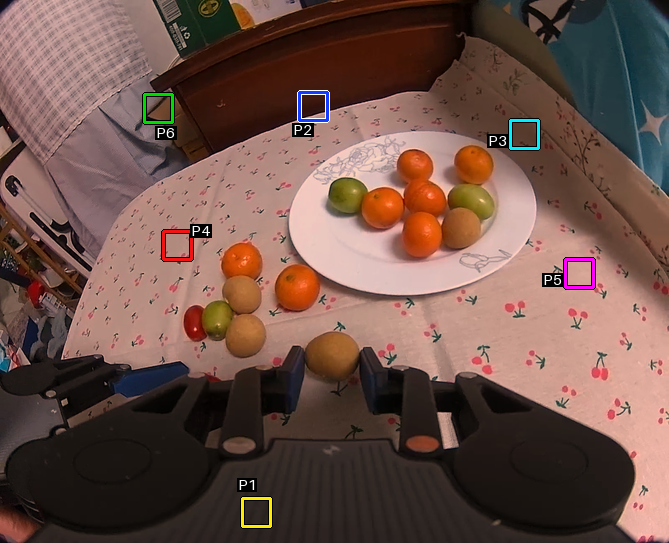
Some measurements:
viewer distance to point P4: 31.5 cm
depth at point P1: 3.8 cm
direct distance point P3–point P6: 74.1 cm
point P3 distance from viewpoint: 23.3 cm
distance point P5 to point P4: 37.1 cm
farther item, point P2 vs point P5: point P2
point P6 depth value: 57.8 cm
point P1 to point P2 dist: 47.9 cm
